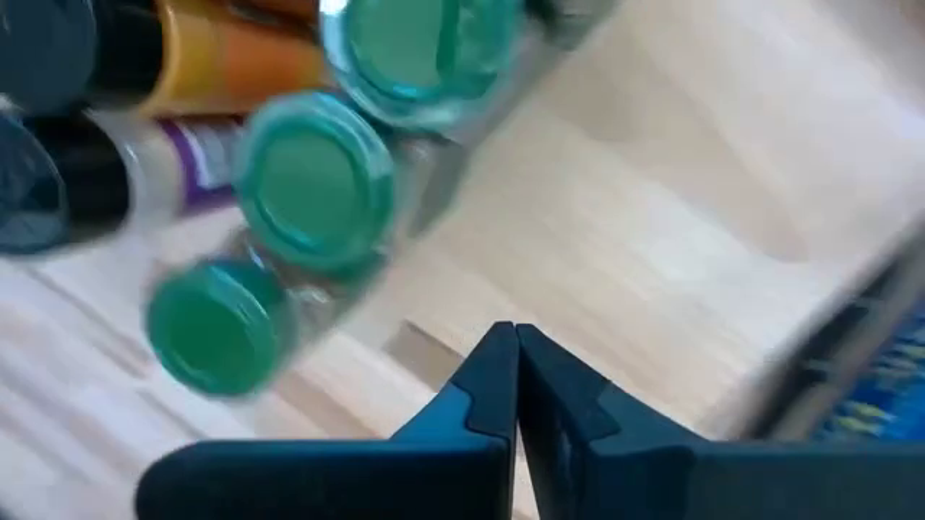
Prompt: With scissors working down from the picture's top, which of the green-lidded jar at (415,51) or the green lid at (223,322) do they reach first?
Response: the green-lidded jar

Prompt: If the green-lidded jar is going to bump into the green lid by moving sideways, it has to move which way in the picture, right or left?
Response: left

Prompt: Which way should I push the green-lidded jar to get it closer to the green lid: left or right, from the camera's view?
Response: left

Prompt: If the photo were read like a map with north at the top, which of the green-lidded jar or the green lid would be further south?
Response: the green lid

